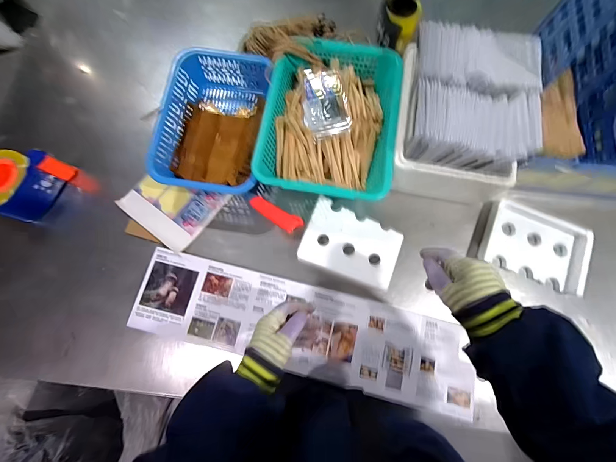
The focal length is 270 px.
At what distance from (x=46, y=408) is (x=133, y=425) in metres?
0.317

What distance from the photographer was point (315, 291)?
1.837ft

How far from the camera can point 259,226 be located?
61.3 centimetres

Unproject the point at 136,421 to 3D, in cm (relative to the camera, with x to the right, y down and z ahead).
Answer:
(-41.1, 45.7, 65.7)

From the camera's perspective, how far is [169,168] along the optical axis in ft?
1.974

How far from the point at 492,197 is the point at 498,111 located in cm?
20.1

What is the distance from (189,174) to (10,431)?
0.819 meters

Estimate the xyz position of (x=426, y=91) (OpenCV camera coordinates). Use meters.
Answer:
(0.210, -0.248, 0.487)

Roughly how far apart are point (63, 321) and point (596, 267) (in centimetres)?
118.9

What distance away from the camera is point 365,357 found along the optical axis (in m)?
0.526

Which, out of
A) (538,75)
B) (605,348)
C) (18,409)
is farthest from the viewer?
(18,409)

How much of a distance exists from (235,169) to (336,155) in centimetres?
22.1

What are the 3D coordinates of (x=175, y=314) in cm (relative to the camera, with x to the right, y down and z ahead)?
(-26.8, 17.0, 55.5)

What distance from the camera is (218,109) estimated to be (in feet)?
2.205

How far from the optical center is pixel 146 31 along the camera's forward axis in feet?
2.506

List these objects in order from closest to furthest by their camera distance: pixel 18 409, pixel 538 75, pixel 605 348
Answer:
pixel 538 75, pixel 605 348, pixel 18 409

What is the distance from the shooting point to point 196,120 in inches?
25.22

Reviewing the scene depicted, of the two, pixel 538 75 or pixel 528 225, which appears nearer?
pixel 538 75

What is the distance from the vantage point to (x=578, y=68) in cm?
51.9

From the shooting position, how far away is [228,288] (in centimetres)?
56.4

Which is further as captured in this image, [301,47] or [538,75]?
[301,47]

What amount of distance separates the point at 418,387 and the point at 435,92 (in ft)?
1.768
